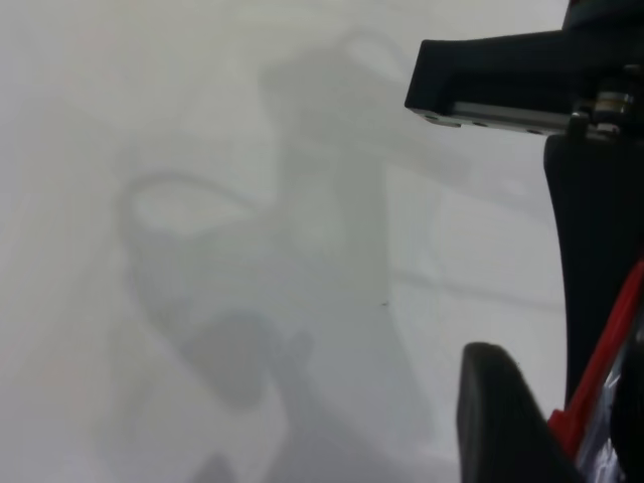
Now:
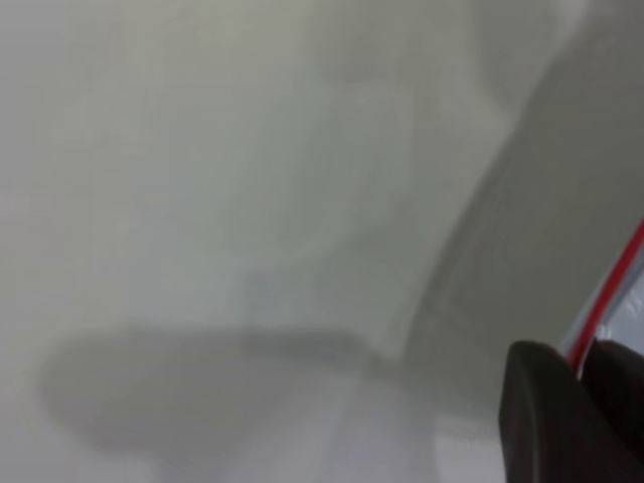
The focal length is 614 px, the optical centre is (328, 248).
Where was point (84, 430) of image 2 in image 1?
out of view
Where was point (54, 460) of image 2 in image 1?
out of view
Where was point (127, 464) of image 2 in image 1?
out of view
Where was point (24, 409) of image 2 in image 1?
out of view
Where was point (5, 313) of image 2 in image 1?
out of view
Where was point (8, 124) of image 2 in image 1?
out of view
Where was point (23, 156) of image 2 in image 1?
out of view
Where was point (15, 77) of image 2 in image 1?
out of view
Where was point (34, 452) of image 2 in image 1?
out of view
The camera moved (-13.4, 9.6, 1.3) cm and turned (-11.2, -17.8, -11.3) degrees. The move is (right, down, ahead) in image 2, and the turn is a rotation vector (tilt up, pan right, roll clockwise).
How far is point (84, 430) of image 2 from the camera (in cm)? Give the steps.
Same point in image 1: out of view, so can't triangulate
Estimated depth ≈ 17.0 cm
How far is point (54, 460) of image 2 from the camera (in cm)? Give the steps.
Same point in image 1: out of view, so can't triangulate
Estimated depth ≈ 16.7 cm
